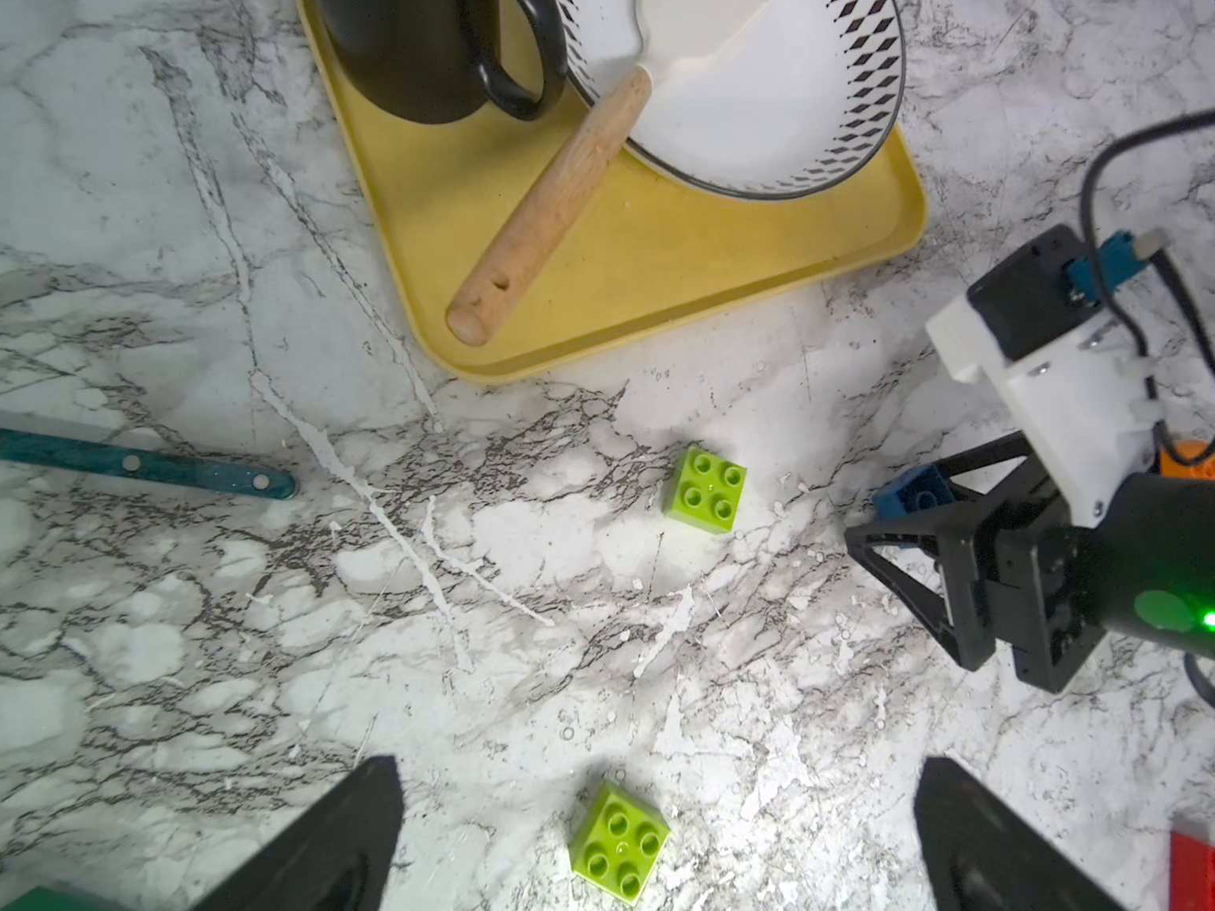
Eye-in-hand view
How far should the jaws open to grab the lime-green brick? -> 33 millimetres
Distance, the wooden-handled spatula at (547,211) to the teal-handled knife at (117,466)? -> 194 millimetres
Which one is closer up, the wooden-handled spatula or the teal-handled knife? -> The wooden-handled spatula
